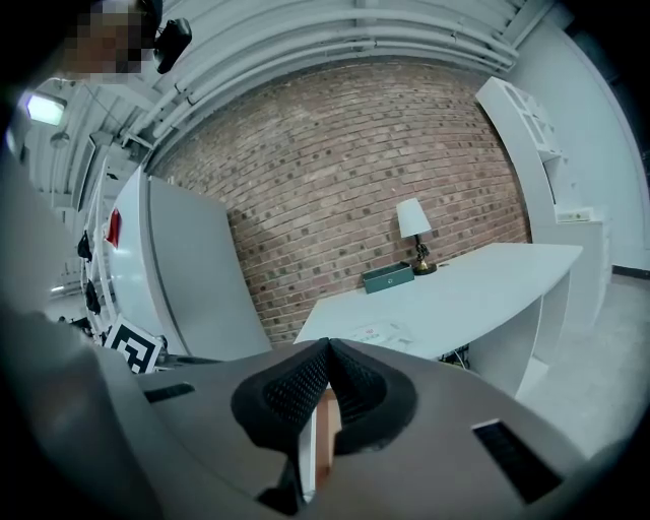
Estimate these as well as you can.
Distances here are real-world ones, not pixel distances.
> How far is it from the point at (408, 183) over to the point at (452, 178)? Roughly is fine. Say it as you would aloud.
thirty-seven centimetres
> Are the camera and the point at (271, 142) less than 40 centimetres apart?
no
> What's the extra depth of the point at (239, 230) beyond the point at (452, 348)? Roughly is fine. Say it as you would aloud.
seventy-five centimetres
> The point at (452, 178) is how far from the camera? Roughly is fine. Say it as you would aloud.
eighty-three centimetres
> How far away from the viewer does the point at (408, 183) sit? Roughly is fine. Say it as you would aloud.
eighty-seven centimetres
> From the camera, how far is the point at (314, 249)? Roughly is fine. Say it as you would aloud.
ninety-seven centimetres
> Give an estimate of the distance between the point at (378, 146) and the point at (239, 230). Roughly is fine. Say it as you would aloud.
one hundred thirteen centimetres
> quick q: the point at (378, 146) under 200 centimetres from the cam?
yes
